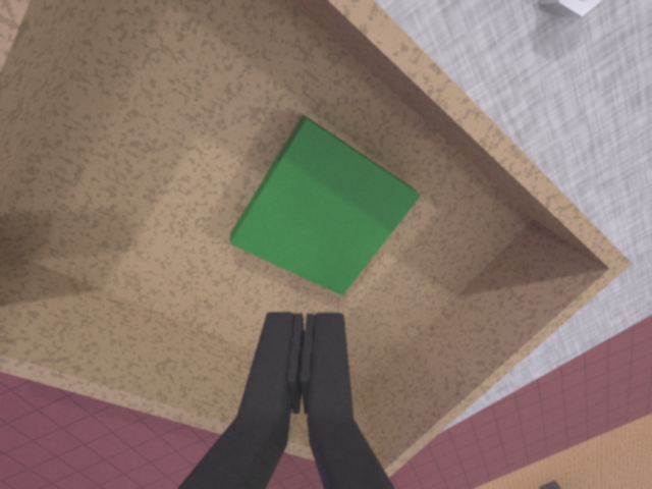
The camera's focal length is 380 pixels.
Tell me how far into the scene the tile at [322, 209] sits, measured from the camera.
approx. 0.145 m

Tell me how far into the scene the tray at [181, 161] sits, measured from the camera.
approx. 0.136 m

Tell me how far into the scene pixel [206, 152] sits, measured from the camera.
approx. 0.136 m

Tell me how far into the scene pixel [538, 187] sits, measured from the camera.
approx. 0.118 m

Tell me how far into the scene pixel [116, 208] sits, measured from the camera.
approx. 0.140 m

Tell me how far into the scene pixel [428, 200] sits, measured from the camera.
approx. 0.163 m

